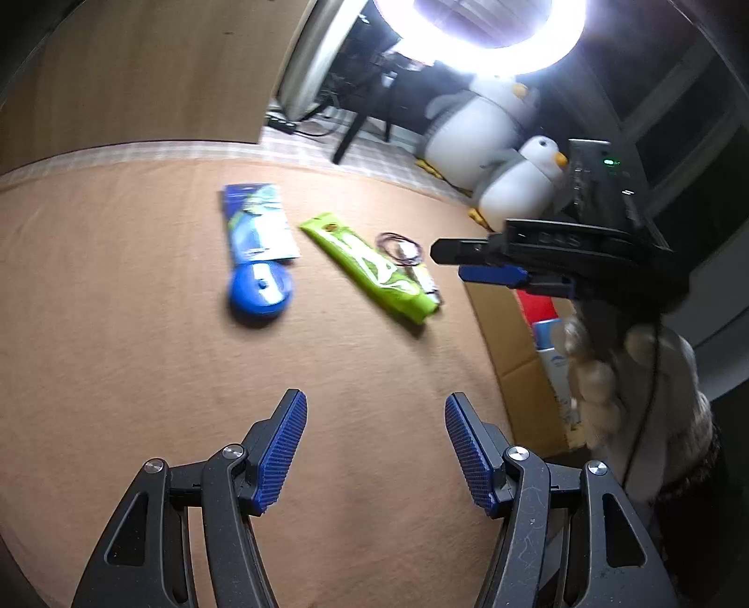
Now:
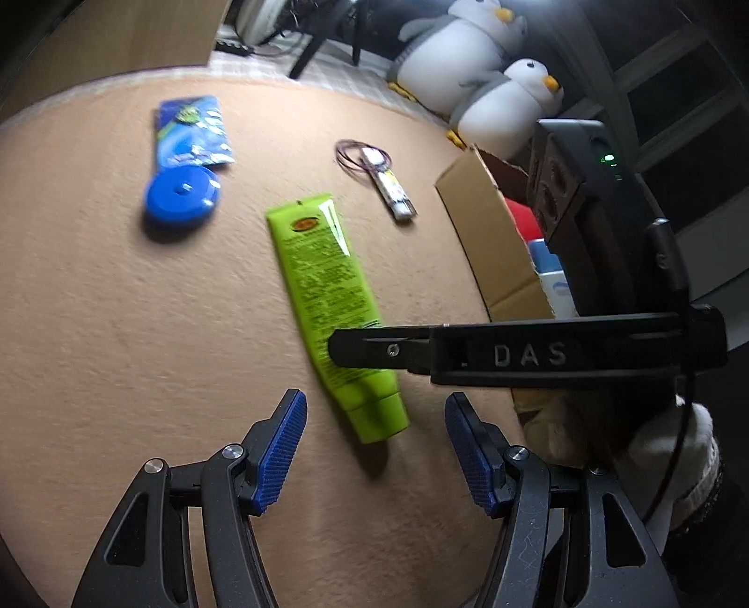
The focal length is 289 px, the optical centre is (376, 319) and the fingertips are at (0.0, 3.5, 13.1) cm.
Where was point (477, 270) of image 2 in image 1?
[491, 346]
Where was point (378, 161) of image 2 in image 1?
[412, 255]
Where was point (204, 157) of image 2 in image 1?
[274, 251]
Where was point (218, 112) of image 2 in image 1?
[279, 203]
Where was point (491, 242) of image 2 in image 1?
[503, 322]
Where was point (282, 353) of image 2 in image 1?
[345, 417]
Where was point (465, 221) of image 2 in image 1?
[483, 305]
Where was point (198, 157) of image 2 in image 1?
[268, 251]
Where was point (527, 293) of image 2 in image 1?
[529, 367]
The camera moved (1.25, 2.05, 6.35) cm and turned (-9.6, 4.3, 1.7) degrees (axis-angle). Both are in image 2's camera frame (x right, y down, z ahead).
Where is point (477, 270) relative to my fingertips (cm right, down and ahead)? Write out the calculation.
In image 1: (491, 346)
Lens distortion: too large to triangulate
Estimated depth ~ 25.5 cm
Right of the camera ~ 9.3 cm
Down from the camera ~ -4.5 cm
From the fingertips = (right, down, depth) - fingertips = (9.3, -4.5, 25.5) - (0.0, 3.5, 13.1) = (9.3, -8.0, 12.4) cm
Between the fingers? no
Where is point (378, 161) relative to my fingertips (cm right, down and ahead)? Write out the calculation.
In image 1: (412, 255)
Lens distortion: too large to triangulate
Estimated depth ~ 23.8 cm
Right of the camera ~ 0.1 cm
Down from the camera ~ -14.5 cm
From the fingertips = (right, down, depth) - fingertips = (0.1, -14.5, 23.8) - (0.0, 3.5, 13.1) = (0.1, -18.0, 10.7) cm
Between the fingers? no
